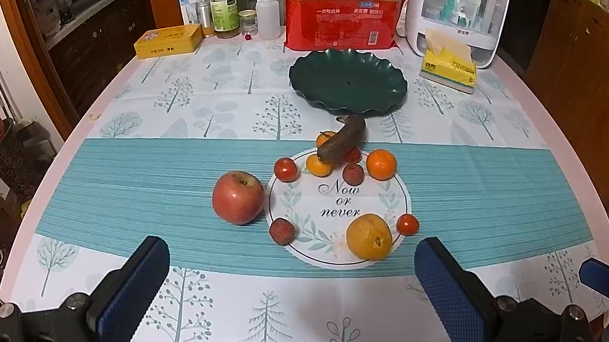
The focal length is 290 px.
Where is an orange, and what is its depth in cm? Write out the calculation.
Position in the image: (381, 163)
Opposite edges: (381, 149), (381, 180)
Span in the image = 180 - 149 = 31 px
True span: about 4.4 cm
Depth = focal length * true span / span in the image = 290 * 4.4 / 31 = 41.2 cm
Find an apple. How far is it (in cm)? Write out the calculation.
Position in the image: (238, 191)
Opposite edges: (213, 189), (263, 205)
Span in the image = sqrt((263 - 213)^2 + (205 - 189)^2) = 52 px
True span: about 6.4 cm
Depth = focal length * true span / span in the image = 290 * 6.4 / 52 = 35.7 cm
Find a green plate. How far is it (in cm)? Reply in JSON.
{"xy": [338, 82], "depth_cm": 58.8}
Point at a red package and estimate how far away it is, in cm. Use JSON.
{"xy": [315, 24], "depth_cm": 63.7}
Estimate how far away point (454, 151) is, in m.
0.455
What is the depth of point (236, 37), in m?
0.783
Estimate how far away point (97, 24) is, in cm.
135.7
